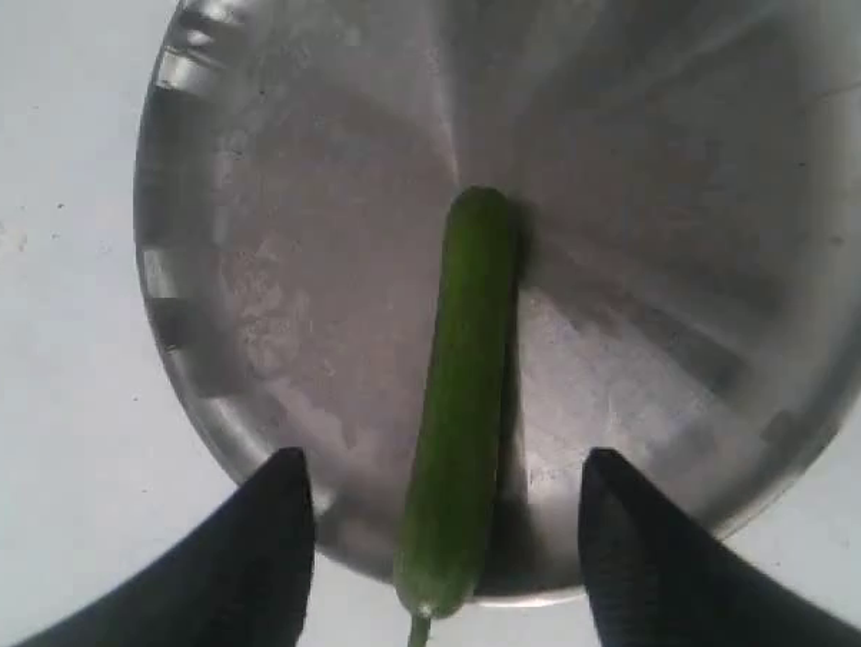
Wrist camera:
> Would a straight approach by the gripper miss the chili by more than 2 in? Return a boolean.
False
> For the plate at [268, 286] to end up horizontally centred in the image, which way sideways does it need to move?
right
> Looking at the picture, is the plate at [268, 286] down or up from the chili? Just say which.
up
